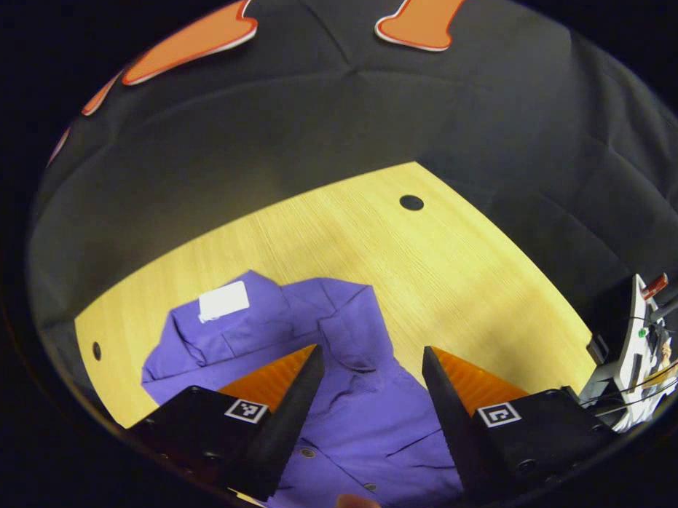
1. Out of the light wooden table seen at (376,256) and the surface at (266,394), which is closer in? Answer in a sentence.
Out of the light wooden table seen at (376,256) and the surface at (266,394), closest to the camera is the surface at (266,394).
2. Is the surface at (395,106) in excess of 70 centimetres from the lens?
No.
3. The surface at (413,339) vs the surface at (459,387), which is nearer the lens? Answer in a sentence.
In the comparison between the surface at (413,339) and the surface at (459,387), the closer to the camera is the surface at (459,387).
4. How far away does the surface at (423,236) sit from the point where this was shot (cm)? Answer in a sentence.
In camera coordinates, the surface at (423,236) has a depth of 43.4 centimetres.
5. The surface at (423,236) is how far from the light wooden table seen at (376,256) (cm)? Reply in plain English.
Straight-line distance, the light wooden table seen at (376,256) to the surface at (423,236): 11.0 centimetres.
